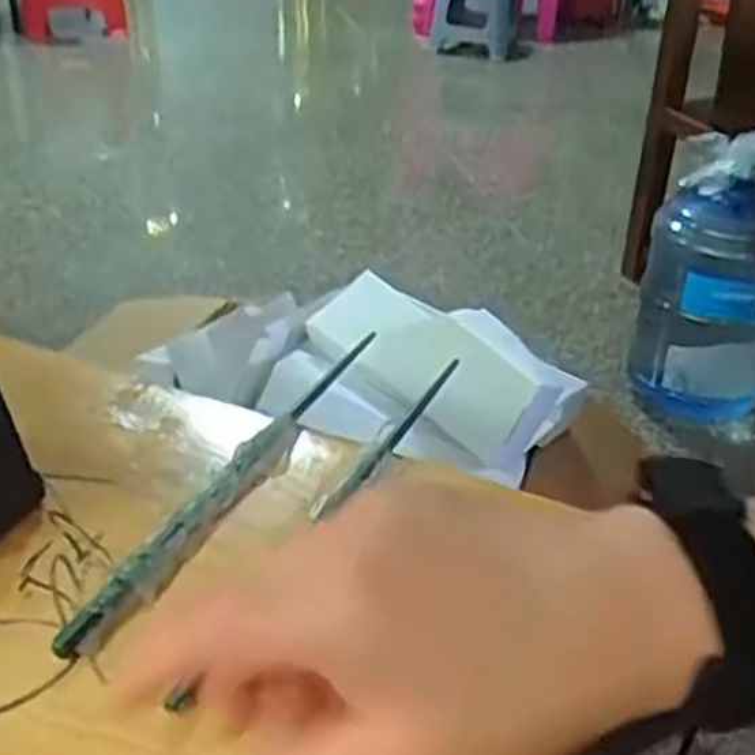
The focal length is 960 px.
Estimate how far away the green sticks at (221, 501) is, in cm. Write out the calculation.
Endpoints: (55, 656), (376, 335)
Real span ≈ 19.2 cm
Span in the image = sqrt((376 - 55)^2 + (656 - 335)^2) = 454 px
Distance = focal length * real span / span in the image = 960 * 19.2 / 454 = 40.6 cm
